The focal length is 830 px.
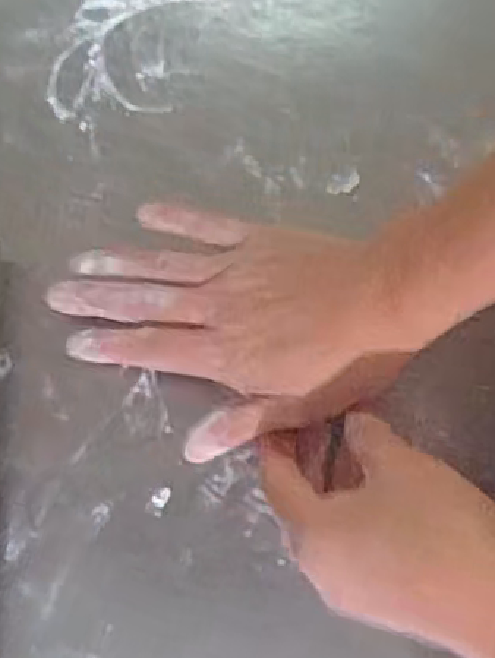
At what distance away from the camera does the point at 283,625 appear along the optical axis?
15.58 inches

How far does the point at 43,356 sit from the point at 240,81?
0.193 m

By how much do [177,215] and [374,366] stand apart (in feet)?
0.410

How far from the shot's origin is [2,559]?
393mm

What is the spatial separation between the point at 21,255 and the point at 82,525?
14.3cm

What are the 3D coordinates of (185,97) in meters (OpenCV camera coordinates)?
(-0.036, -0.134, 0.465)

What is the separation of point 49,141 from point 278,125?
0.430 feet

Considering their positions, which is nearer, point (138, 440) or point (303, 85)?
point (138, 440)

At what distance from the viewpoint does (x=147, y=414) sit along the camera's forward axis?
16.38 inches

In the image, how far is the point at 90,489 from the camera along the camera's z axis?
40.4 cm

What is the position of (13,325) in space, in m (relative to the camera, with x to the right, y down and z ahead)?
(-0.121, -0.002, 0.428)

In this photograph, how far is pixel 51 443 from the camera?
0.410 meters

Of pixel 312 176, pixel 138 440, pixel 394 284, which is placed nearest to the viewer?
pixel 394 284

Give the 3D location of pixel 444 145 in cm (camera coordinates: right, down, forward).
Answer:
(11.0, -10.3, 46.0)

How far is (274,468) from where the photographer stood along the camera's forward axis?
37.3cm

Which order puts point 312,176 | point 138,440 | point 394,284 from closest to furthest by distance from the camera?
1. point 394,284
2. point 138,440
3. point 312,176

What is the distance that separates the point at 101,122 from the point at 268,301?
160 mm

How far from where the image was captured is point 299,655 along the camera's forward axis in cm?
39.4

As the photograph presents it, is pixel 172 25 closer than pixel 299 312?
No

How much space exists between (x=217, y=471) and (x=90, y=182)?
0.559 feet

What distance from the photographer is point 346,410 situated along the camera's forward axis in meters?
0.376

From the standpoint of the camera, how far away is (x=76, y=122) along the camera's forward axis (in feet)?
1.498

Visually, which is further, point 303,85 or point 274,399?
point 303,85
